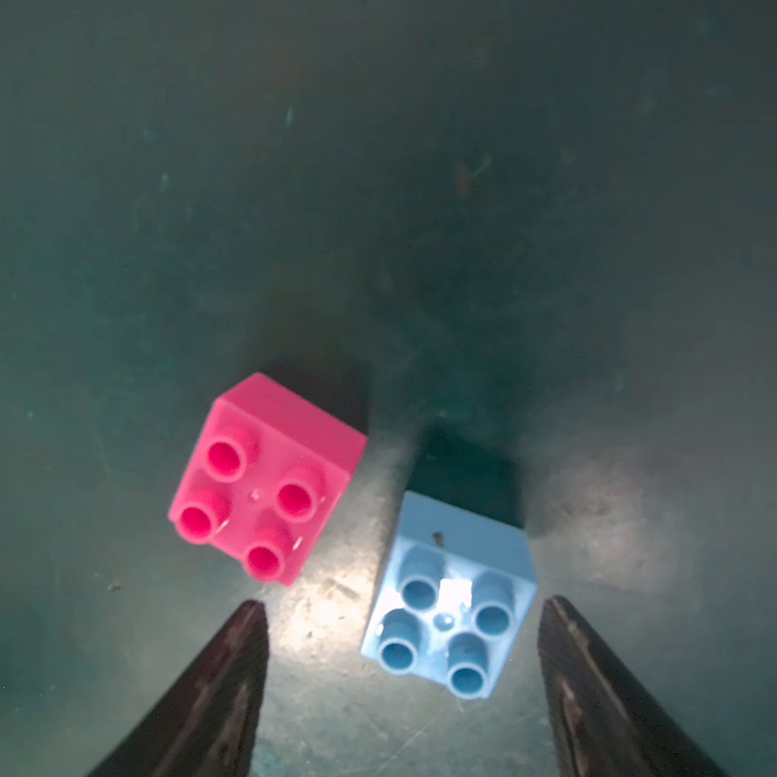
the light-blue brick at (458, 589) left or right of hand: right
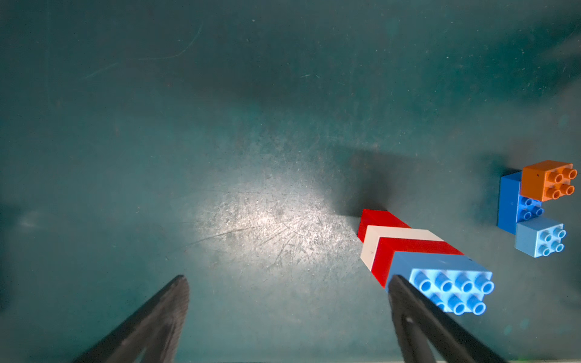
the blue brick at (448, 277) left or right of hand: right
